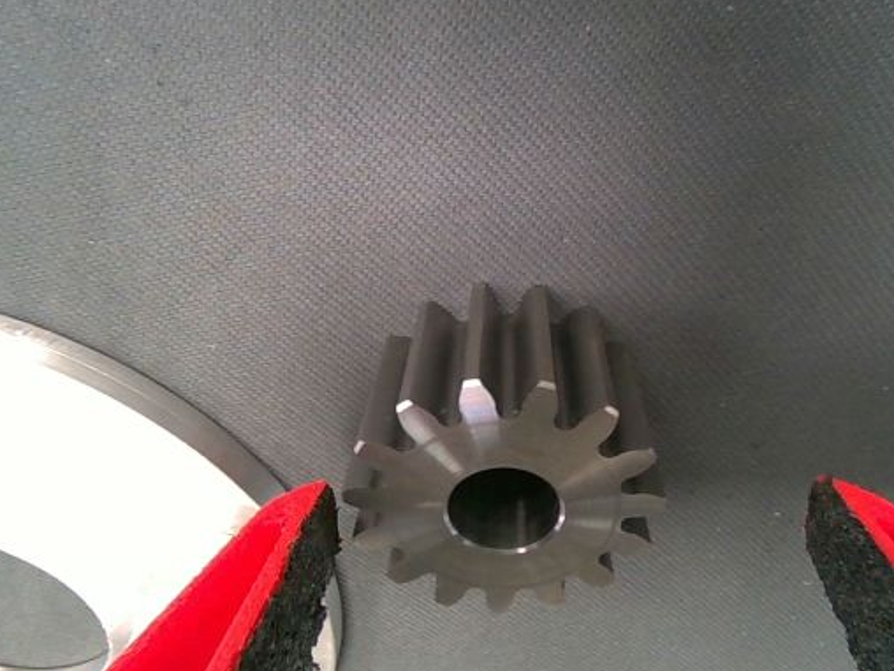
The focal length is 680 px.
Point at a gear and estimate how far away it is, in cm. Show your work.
Pixel: (470, 509)
Edge pixels: (345, 489), (643, 410)
Size in pixels = sqrt((643 - 345)^2 + (489 - 410)^2) = 308 px
Actual size: about 3.9 cm
Distance = focal length * actual size / size in pixels = 680 * 3.9 / 308 = 8.6 cm
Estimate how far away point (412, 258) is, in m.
0.095
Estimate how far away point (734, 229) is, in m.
0.094
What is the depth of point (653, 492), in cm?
8.6
